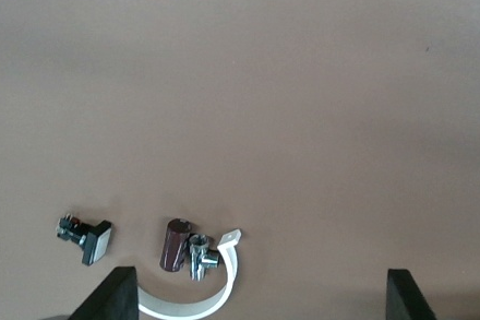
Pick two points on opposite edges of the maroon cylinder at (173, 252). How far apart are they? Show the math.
True size ≈ 6.7 cm
Edges: (169, 271), (181, 219)
Apparent size = √((181 - 169)² + (271 - 219)²) = 53 px
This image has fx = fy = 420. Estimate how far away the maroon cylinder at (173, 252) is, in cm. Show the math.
Depth = focal length · true size / apparent size = 420 · 6.7 / 53 = 53.1 cm
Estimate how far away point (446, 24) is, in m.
0.434
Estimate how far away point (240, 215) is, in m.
0.524
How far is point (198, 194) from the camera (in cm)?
51.8
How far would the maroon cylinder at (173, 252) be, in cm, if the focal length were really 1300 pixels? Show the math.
Depth = focal length · true size / apparent size = 1300 · 6.7 / 53 = 164.3 cm
